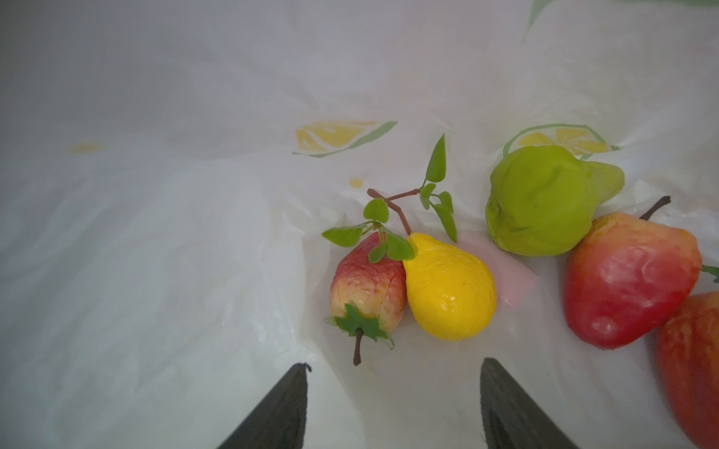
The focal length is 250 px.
Please tell me the depth of the strawberry at (367, 283) as seen from the camera. [cm] Just the number.
16.1
How far from the strawberry at (367, 283) is the fake fruits at (622, 280), in cm? Just the number.
14.5
How far off is the spot at pixel (314, 286) from whoever took this picture, in cm? Just the number.
21.0
I'd like the distance from the camera to the fake fruits at (622, 280). [cm] Just the number.
14.1
Give the depth of the lemon at (451, 287) relative to the camera. [cm] Just the number.
14.8
Is the distance from the camera to the spot at pixel (138, 273) smaller than the distance from the camera to the spot at pixel (146, 371)? Answer yes or no.
no
What distance separates the spot at pixel (451, 319) from the camera, in cm? Just the number.
14.5
